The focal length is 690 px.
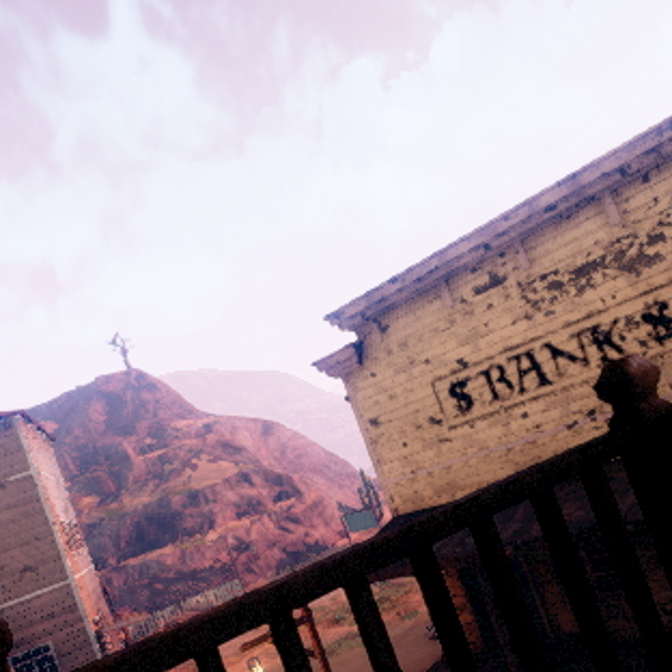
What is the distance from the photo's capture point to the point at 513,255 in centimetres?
1262

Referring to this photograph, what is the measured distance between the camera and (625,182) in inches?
439

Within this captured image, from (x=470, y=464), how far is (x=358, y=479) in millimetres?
55351

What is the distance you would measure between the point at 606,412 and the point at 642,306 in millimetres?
1870

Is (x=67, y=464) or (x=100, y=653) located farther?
(x=67, y=464)

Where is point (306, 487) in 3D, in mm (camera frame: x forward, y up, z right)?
(48945, -11168, -2076)

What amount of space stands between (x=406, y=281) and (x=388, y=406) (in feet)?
9.16

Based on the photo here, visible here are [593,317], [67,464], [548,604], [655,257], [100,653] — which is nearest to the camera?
[655,257]

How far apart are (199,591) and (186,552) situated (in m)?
3.04

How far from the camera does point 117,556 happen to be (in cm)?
4472

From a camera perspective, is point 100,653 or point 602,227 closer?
point 602,227

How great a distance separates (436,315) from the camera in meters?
13.8

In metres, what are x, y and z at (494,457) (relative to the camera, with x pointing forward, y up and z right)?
(13.26, -2.43, 3.10)

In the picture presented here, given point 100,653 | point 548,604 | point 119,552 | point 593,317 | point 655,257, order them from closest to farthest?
1. point 655,257
2. point 593,317
3. point 548,604
4. point 100,653
5. point 119,552

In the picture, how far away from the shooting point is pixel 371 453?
15292mm

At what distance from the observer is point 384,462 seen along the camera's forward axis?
1510 centimetres

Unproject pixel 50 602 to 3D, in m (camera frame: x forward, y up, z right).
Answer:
(22.61, -9.14, -9.74)

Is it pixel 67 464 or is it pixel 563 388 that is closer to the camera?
pixel 563 388

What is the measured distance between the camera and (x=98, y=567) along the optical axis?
4436 centimetres

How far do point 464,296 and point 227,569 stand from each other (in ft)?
106

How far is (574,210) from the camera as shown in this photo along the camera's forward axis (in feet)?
38.5

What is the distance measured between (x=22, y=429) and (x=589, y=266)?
19932mm

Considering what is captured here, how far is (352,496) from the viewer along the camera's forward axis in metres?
63.3
